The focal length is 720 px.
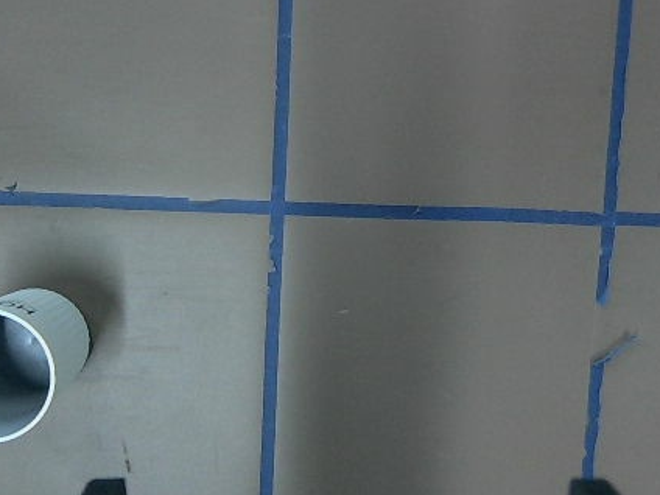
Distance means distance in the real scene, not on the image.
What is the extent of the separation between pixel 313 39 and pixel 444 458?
0.322 m

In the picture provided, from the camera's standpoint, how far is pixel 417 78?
1.692 ft

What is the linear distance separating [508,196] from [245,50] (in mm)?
216

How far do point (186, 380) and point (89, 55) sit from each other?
0.802 ft

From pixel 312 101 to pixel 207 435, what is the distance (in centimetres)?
25.6

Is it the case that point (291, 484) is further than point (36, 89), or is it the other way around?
point (291, 484)

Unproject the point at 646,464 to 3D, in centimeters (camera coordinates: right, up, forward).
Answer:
(23.8, -16.3, 55.9)

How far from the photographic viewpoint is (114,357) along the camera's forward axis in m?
0.523

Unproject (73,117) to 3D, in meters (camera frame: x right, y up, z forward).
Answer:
(-0.182, 0.093, 0.501)

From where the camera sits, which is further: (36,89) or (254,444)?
(254,444)

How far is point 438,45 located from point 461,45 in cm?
1.7

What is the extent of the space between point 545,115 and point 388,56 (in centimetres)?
12.1

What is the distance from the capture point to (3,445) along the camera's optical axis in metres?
0.524

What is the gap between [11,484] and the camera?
0.527 meters

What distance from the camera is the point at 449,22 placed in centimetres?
51.3

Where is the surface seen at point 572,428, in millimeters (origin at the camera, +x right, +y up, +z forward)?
(180, -135, 552)

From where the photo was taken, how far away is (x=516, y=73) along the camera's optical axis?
1.707 ft

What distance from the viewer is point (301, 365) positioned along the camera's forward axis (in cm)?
53.2

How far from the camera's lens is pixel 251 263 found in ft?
1.711

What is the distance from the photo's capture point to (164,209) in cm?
51.3
